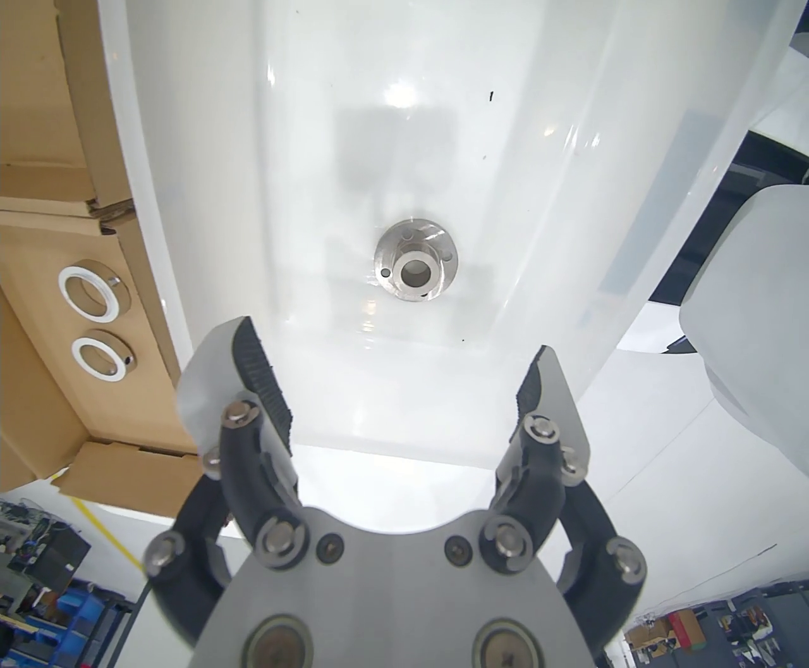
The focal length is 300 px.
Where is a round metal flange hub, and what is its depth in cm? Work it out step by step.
Pixel: (417, 256)
Edge pixels: (374, 259), (457, 259)
Apparent size = 457 - 374 = 83 px
Actual size ≈ 5.4 cm
Depth = focal length × actual size / apparent size = 300 × 5.4 / 83 = 19.5 cm
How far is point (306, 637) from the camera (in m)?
0.047
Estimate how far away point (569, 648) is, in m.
0.046
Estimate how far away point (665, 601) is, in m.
3.001
